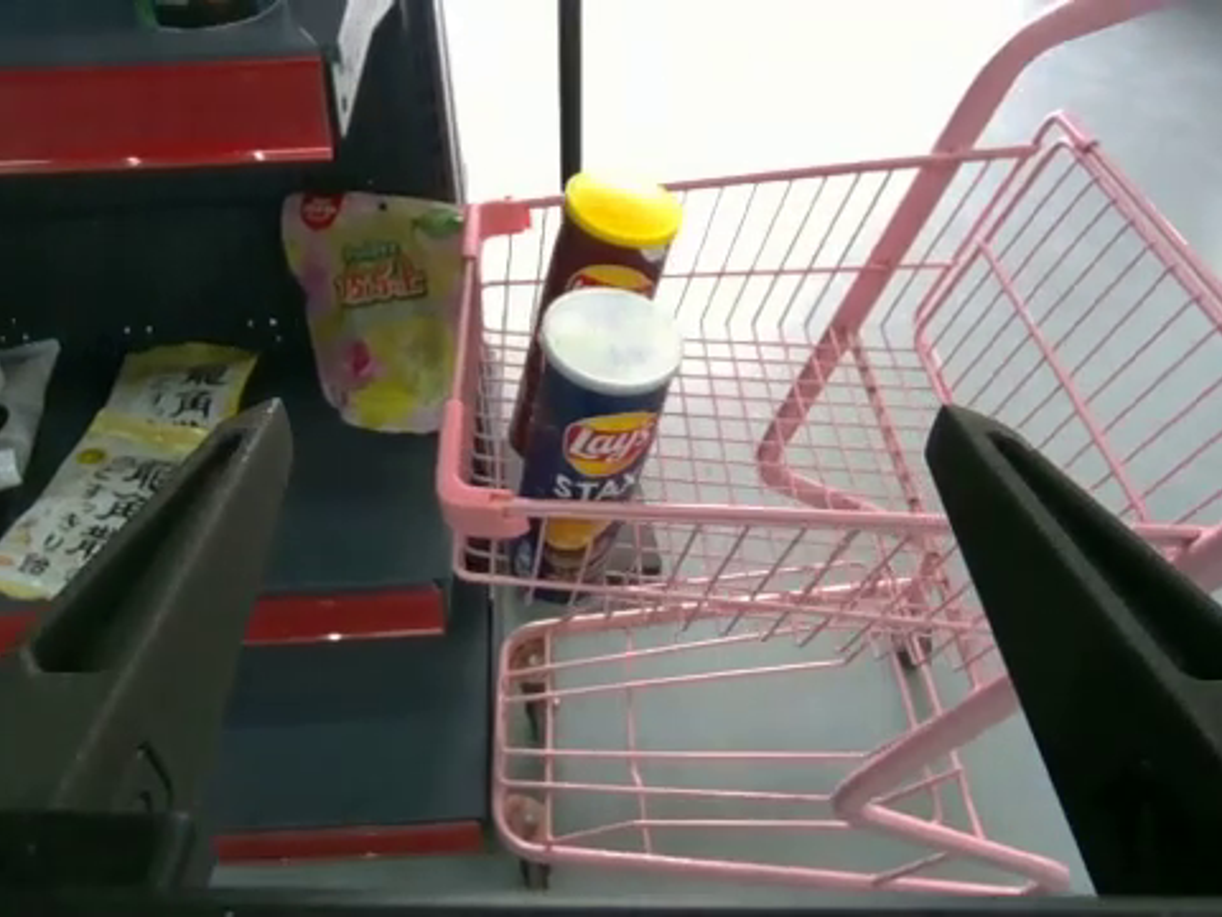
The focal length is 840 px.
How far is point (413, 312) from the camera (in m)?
0.718
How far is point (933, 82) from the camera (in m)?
2.381
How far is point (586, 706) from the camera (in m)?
1.135
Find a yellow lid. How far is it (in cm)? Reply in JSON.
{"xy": [627, 212], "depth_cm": 47.6}
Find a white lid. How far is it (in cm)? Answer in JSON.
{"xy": [609, 340], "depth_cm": 39.8}
